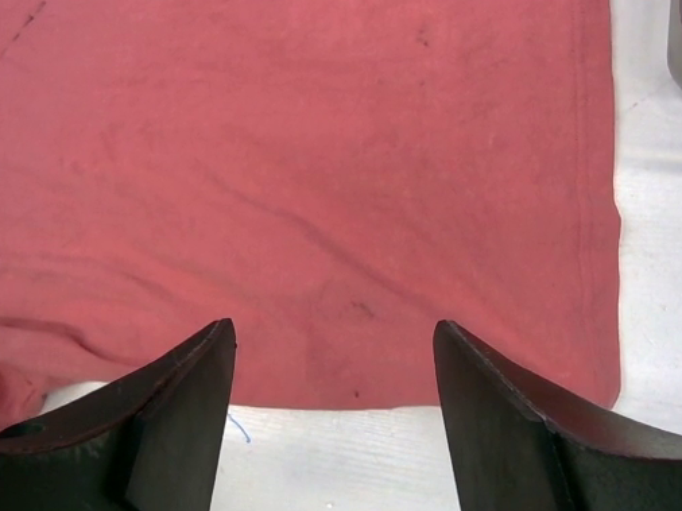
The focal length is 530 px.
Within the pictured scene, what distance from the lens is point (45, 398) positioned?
1.131ft

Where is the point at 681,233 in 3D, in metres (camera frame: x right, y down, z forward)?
(0.184, -0.012, 0.285)

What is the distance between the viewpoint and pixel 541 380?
0.102 metres

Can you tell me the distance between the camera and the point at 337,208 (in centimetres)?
31.5

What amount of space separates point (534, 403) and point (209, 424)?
0.069 metres

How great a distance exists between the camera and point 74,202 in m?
0.345

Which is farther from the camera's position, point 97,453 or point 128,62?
point 128,62

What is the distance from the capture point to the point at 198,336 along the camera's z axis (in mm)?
128

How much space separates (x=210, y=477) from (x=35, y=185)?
12.09 inches

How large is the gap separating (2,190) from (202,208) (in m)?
0.148

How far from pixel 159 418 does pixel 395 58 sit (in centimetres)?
27.8

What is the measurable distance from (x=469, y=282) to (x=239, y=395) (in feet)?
0.505

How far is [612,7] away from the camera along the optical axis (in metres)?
0.297

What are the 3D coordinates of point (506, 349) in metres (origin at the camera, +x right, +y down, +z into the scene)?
(0.093, 0.053, 0.296)

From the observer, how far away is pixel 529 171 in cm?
29.9

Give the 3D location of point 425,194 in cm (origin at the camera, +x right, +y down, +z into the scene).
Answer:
(4.9, -3.5, 30.8)

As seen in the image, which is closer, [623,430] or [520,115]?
[623,430]

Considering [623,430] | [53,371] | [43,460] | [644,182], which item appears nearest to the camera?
[43,460]

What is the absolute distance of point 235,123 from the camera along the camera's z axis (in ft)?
1.074

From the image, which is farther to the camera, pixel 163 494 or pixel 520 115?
pixel 520 115

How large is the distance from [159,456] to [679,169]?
0.304 m

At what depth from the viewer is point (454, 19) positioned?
0.310 m

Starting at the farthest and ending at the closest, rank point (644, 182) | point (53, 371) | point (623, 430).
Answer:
point (53, 371) → point (644, 182) → point (623, 430)
